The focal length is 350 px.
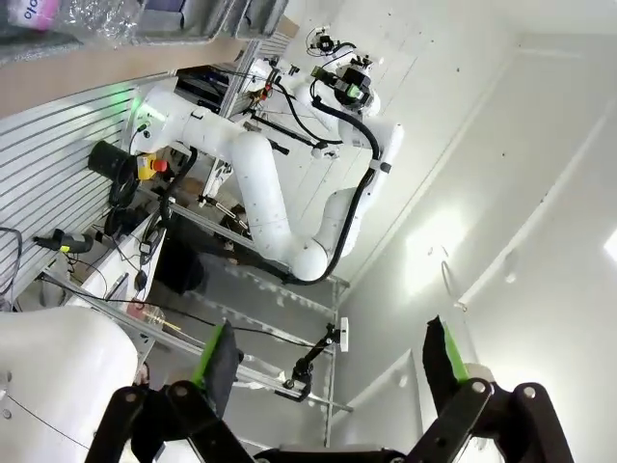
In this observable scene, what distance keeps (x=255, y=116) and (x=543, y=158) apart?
2.119 metres

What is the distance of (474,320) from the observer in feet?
6.775

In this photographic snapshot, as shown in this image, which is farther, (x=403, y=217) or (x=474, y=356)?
(x=403, y=217)

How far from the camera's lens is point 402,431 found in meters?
2.128

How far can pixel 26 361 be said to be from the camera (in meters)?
0.206

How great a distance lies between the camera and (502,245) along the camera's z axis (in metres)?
2.126

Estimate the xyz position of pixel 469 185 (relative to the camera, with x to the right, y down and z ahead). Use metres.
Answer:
(1.417, -0.455, 2.880)

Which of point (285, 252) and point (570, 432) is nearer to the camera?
point (285, 252)

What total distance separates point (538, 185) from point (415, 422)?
1794mm

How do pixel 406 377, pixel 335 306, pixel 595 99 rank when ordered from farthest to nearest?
pixel 335 306, pixel 406 377, pixel 595 99

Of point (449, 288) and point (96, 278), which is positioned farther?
point (449, 288)

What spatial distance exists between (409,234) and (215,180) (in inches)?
87.91

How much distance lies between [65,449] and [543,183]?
2.521 meters

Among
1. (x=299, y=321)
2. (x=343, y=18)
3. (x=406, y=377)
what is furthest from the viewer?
(x=299, y=321)

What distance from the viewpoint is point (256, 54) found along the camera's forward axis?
70.96 inches

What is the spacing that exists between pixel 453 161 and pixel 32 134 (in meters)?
3.564

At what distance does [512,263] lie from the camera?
1.963 meters

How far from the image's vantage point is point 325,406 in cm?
295.8

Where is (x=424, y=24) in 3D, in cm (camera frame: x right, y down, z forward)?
(114.9, -214.7, 295.6)

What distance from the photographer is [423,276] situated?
2975 mm

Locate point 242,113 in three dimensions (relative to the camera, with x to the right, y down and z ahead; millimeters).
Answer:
(-478, -858, 2299)

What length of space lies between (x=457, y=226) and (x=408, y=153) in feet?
3.829

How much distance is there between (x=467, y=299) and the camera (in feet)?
7.303
